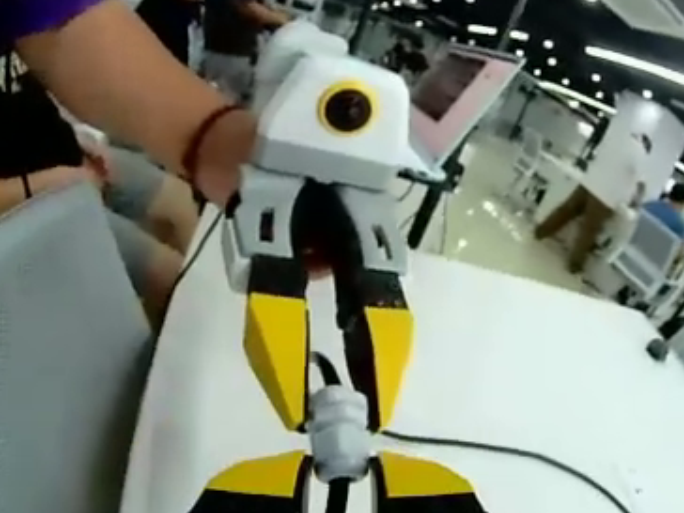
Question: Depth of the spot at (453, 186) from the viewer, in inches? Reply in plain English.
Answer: The spot at (453, 186) has a depth from the camera of 31.4 inches.

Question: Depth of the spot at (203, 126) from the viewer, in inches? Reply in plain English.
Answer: The spot at (203, 126) has a depth from the camera of 10.1 inches.

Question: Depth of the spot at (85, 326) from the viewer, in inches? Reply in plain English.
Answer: The spot at (85, 326) has a depth from the camera of 10.4 inches.

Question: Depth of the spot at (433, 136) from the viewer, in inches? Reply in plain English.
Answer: The spot at (433, 136) has a depth from the camera of 26.6 inches.

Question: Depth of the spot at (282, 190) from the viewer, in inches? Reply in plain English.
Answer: The spot at (282, 190) has a depth from the camera of 7.6 inches.

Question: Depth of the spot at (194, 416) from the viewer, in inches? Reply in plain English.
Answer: The spot at (194, 416) has a depth from the camera of 12.1 inches.

